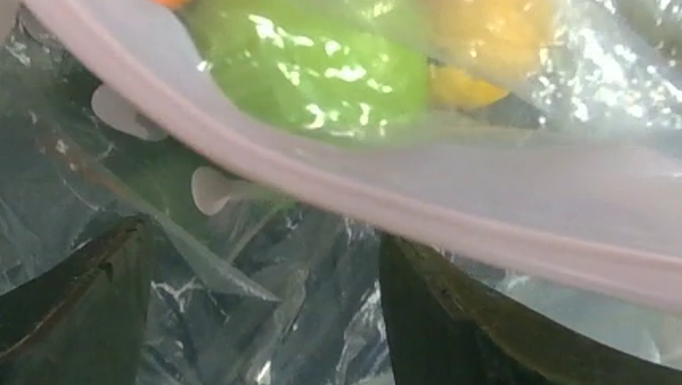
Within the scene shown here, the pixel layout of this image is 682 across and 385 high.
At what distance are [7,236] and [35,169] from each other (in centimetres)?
2.2

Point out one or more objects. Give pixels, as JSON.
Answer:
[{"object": "green apple", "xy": [311, 59]}]

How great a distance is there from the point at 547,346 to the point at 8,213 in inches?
6.67

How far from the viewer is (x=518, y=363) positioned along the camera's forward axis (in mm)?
77

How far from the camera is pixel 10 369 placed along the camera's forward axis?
0.231 feet

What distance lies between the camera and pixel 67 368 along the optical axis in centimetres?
8.9

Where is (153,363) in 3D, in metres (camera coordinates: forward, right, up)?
(0.255, -0.070, -0.064)

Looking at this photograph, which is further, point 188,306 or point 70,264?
point 188,306

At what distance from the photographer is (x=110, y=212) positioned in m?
0.224

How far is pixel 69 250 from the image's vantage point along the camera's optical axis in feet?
0.711

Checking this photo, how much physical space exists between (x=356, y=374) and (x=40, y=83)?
22.0 cm

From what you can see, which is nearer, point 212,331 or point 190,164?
point 190,164

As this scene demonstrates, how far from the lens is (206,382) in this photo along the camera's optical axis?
0.279m

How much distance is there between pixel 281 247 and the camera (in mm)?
294

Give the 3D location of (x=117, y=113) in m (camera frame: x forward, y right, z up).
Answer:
(0.215, -0.072, 0.025)

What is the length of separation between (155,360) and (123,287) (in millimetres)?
145

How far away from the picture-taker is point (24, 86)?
7.62 inches
